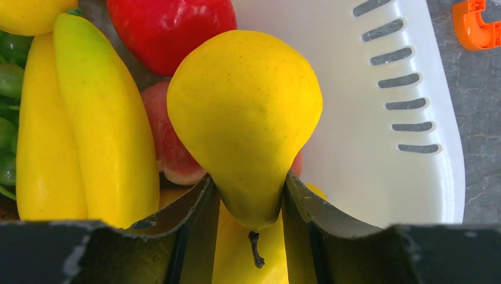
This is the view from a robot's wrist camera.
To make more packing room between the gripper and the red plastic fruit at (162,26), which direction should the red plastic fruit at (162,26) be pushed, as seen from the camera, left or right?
left
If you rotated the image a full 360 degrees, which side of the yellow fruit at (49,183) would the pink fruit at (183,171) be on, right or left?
right
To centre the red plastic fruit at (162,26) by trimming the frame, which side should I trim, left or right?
right
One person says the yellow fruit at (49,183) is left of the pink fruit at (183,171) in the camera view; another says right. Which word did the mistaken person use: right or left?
right
